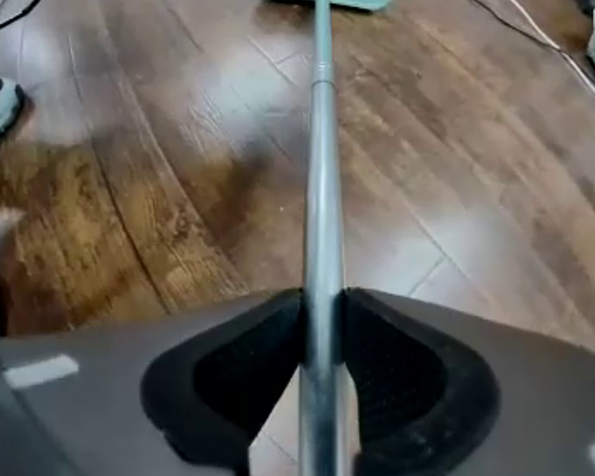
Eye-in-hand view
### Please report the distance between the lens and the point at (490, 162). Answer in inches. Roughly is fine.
10 in

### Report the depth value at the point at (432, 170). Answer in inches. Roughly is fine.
9 in

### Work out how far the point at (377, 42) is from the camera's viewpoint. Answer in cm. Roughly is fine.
27 cm

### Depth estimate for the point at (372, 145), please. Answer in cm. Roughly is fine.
24 cm

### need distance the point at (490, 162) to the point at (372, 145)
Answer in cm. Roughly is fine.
15 cm

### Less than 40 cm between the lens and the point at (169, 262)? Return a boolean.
true

